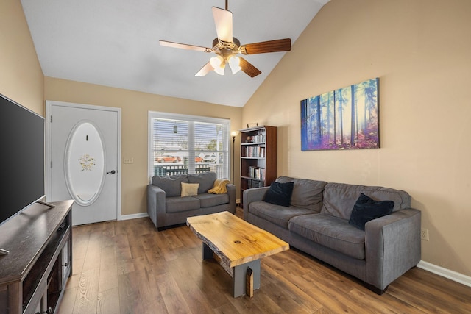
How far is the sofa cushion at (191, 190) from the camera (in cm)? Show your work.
Opposite edges: (181, 188), (198, 188)
Actual span ~ 33.1 cm
Span in pixels = 198 - 181 = 17 px
Focal length ~ 210 px
Depth = focal length * actual span / span in pixels = 210 * 33.1 / 17 = 408.9 cm
